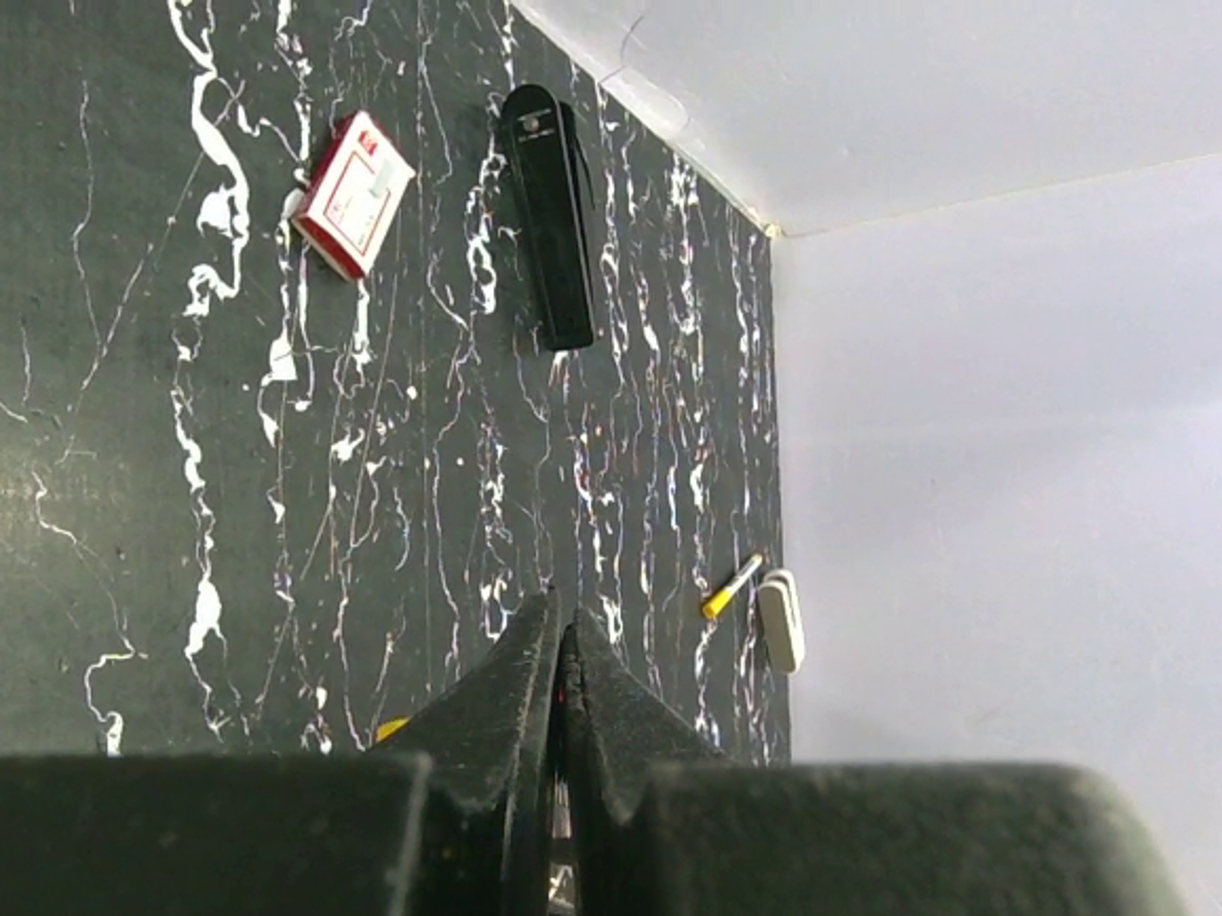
Before I do anything, I need to know how wide the small red-and-white box seen at (351, 195) is. Answer in cm. Roughly is fine. 4
Of the small red-and-white box seen at (351, 195) and the black stick seen at (549, 218), which sits deeper in the scene? black stick
